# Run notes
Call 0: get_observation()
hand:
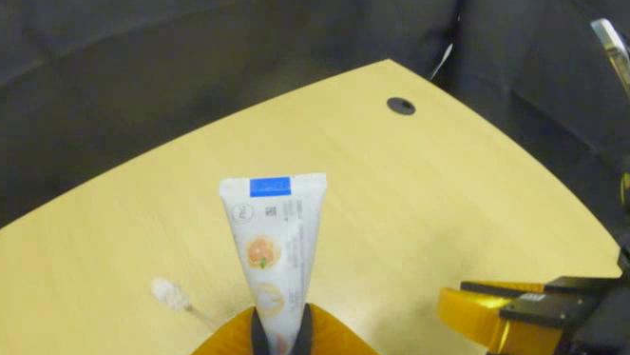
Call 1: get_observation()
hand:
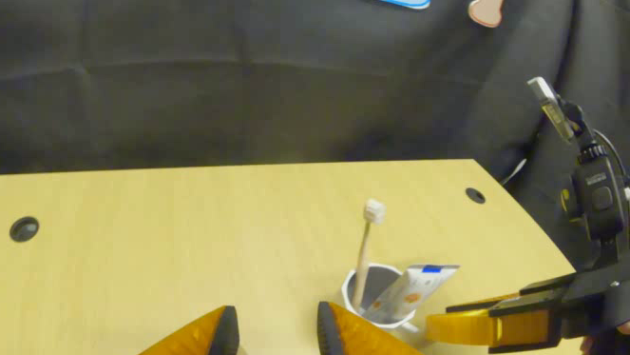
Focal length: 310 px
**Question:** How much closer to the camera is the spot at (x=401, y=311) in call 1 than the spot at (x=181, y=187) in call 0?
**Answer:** 0.148 m.

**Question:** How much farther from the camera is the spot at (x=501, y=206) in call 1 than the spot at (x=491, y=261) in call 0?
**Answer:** 0.296 m.

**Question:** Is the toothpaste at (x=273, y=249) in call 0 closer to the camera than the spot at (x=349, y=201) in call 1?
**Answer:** Yes.

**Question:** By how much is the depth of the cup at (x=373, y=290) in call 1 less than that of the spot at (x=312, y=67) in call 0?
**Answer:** 0.299 m.

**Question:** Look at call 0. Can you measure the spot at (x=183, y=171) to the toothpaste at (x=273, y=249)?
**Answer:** 0.341 m.

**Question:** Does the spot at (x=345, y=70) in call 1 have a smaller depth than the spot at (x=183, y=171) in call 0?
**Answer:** No.

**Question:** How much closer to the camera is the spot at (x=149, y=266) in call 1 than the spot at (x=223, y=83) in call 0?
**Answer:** 0.183 m.

